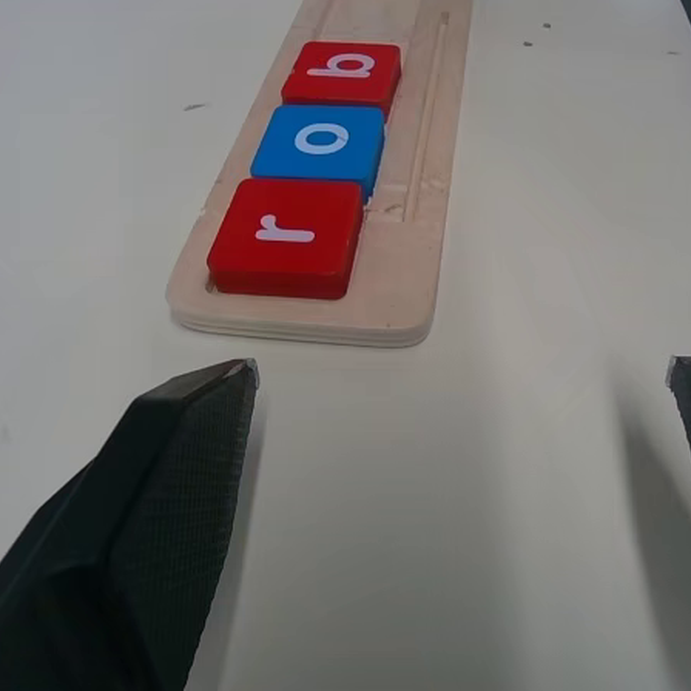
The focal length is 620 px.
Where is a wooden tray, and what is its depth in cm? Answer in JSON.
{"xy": [420, 13], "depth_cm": 21.5}
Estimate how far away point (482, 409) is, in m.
0.122
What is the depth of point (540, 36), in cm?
21.1
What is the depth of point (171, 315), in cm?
13.5
